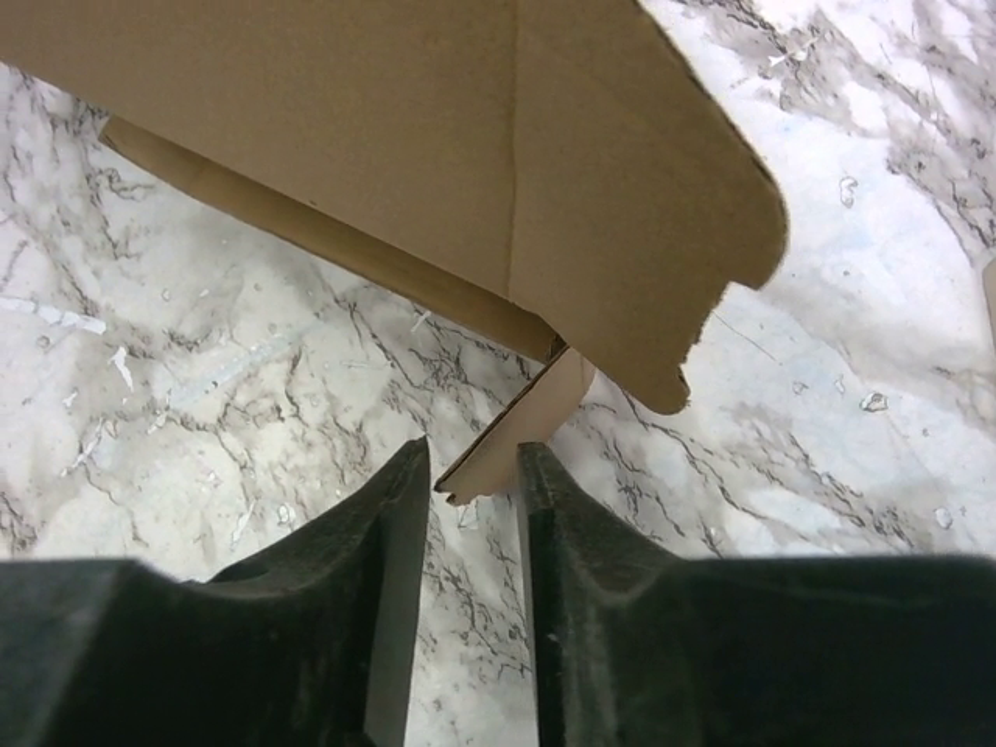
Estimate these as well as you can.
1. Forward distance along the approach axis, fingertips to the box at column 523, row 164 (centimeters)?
1.1 cm
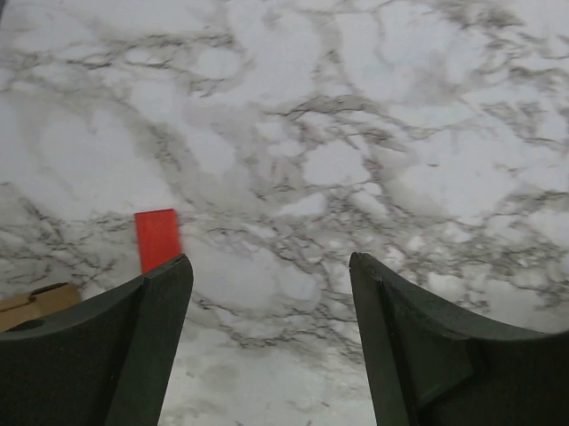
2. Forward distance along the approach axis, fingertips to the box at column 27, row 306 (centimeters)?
0.8 cm
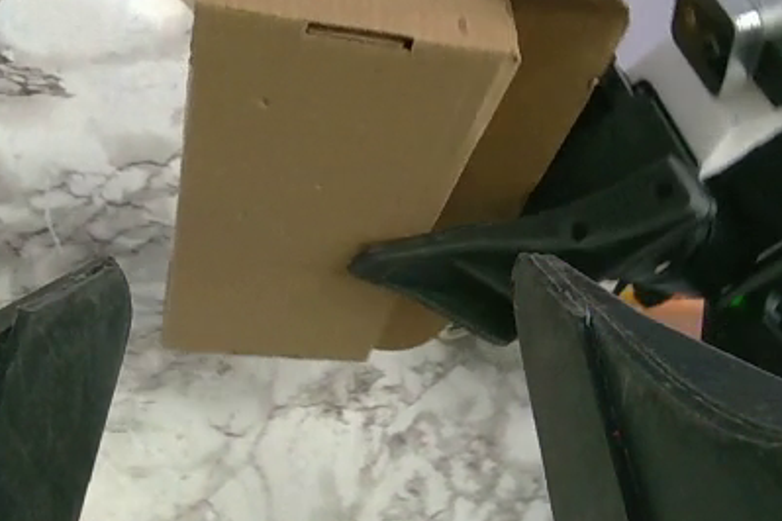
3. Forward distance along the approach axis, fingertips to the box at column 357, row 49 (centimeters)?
8.2 cm
